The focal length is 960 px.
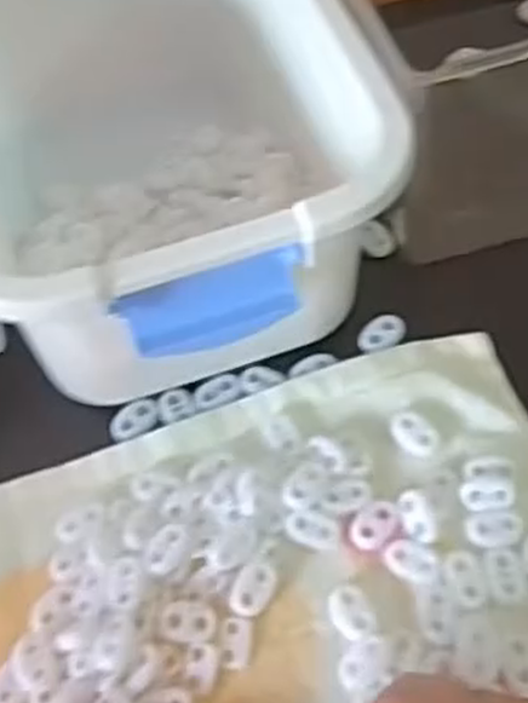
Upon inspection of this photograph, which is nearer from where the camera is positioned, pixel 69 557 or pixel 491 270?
pixel 69 557

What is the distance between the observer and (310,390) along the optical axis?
1.437ft

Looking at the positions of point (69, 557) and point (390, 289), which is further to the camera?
point (390, 289)

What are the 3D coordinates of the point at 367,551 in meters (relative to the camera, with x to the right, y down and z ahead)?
(0.042, 0.080, 0.401)

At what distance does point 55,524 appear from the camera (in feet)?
1.356

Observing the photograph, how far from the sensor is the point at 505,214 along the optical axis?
1.660 feet

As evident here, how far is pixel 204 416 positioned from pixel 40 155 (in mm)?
189

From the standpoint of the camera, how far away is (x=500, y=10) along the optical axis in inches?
22.69

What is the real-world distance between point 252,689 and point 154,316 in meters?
0.146

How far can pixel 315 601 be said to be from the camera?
1.278 ft

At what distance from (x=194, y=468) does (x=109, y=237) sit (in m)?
0.130

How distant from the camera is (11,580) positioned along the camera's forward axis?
0.401m

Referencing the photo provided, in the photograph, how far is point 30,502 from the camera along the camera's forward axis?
419mm

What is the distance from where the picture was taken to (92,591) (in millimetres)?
395

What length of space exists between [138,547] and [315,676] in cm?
8.4

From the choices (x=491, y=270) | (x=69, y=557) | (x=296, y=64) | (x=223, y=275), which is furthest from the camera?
(x=491, y=270)

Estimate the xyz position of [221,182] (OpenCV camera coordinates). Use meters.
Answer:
(-0.022, -0.089, 0.493)

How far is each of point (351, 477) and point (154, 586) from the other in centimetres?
9.3

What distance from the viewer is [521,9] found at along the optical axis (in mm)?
570

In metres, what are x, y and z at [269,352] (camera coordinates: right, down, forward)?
(0.002, 0.000, 0.449)

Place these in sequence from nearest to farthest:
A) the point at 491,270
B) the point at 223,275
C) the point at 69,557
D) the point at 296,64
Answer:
1. the point at 223,275
2. the point at 69,557
3. the point at 296,64
4. the point at 491,270

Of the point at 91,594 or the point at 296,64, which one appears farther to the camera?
the point at 296,64

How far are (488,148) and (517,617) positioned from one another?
28.8cm
